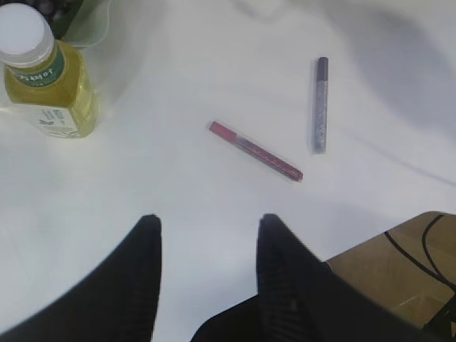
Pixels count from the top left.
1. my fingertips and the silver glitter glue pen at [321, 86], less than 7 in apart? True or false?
False
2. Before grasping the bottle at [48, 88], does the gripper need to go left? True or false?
True
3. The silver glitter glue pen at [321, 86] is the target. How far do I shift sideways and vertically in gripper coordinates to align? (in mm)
Right 151 mm / down 48 mm
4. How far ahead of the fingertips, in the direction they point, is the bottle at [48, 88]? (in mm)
209 mm
